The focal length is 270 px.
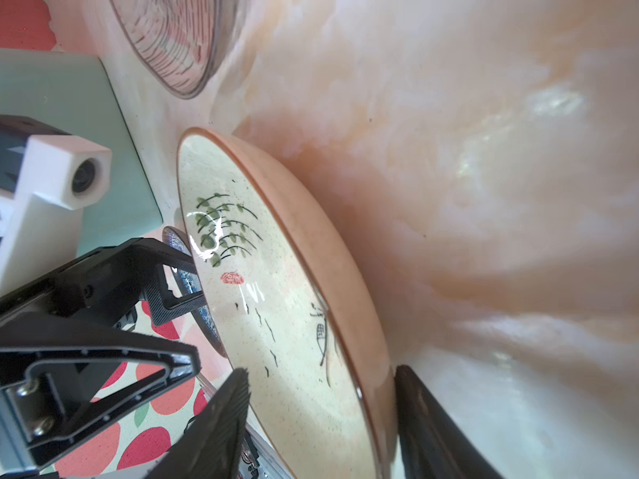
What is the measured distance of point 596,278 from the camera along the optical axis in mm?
61

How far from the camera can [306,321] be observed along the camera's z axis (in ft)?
0.522

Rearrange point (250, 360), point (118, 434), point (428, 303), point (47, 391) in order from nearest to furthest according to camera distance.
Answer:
point (428, 303)
point (47, 391)
point (250, 360)
point (118, 434)

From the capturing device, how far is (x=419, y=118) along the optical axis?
7.5 cm

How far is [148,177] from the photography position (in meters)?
0.339

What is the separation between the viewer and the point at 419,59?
2.70 inches

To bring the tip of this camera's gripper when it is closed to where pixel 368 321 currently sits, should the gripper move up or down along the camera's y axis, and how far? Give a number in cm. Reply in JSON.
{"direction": "up", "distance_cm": 2.4}

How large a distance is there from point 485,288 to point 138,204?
39.0 centimetres

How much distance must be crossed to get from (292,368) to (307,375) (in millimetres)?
17

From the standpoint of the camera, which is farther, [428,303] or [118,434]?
[118,434]

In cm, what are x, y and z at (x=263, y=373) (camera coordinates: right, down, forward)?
(-4.1, 9.2, 20.2)

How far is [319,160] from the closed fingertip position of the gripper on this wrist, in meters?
0.078

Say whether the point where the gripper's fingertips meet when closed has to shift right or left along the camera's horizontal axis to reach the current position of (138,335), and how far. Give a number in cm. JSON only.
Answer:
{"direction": "left", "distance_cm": 8.8}

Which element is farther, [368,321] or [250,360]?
[250,360]

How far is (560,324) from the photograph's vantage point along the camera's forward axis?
70 mm

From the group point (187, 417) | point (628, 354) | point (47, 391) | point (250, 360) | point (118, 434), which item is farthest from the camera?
point (187, 417)

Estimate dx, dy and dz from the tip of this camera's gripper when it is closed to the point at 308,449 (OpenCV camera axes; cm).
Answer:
(-0.6, 6.7, 6.3)

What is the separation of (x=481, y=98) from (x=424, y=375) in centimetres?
9.9

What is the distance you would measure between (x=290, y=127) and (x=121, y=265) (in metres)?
0.166

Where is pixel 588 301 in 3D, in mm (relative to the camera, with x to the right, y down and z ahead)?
(64, 14, 64)

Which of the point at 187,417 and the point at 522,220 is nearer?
the point at 522,220

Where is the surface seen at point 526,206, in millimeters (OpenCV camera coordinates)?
(51, -8, 65)

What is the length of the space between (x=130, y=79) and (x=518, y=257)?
1.076 feet

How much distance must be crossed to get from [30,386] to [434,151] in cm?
18.7

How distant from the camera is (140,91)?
0.790 ft

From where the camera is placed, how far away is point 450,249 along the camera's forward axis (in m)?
0.084

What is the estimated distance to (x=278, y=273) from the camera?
16.5cm
